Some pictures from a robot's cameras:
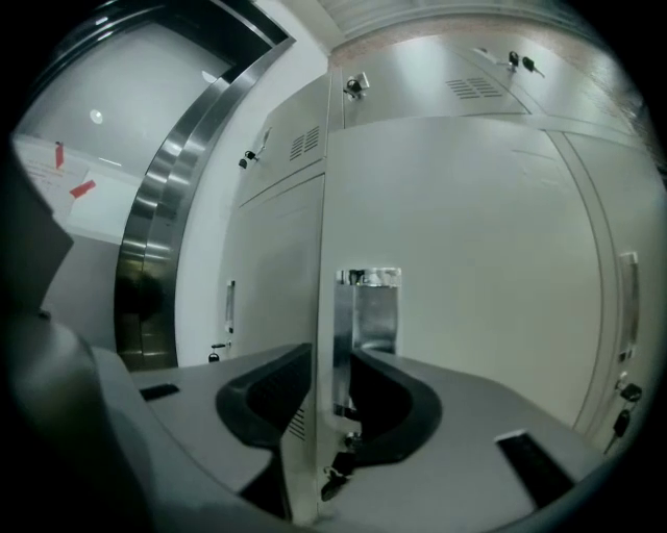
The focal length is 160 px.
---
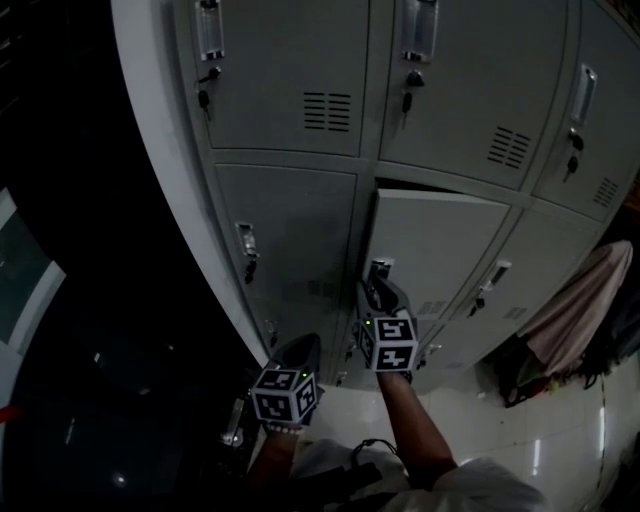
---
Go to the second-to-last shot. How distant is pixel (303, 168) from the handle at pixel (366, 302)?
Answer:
22.4 cm.
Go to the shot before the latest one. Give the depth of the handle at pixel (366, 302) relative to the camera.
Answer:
14.4 cm.
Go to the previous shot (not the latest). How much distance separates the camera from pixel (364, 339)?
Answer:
13.9 cm.
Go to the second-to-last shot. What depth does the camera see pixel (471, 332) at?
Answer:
9.4 cm.
